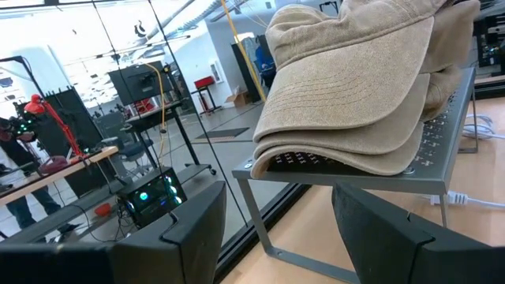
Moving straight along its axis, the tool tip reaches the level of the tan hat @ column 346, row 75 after 9 cm.
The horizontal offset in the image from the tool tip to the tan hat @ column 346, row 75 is 5 cm right.
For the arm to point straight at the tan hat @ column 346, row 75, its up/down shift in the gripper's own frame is 4 cm up.
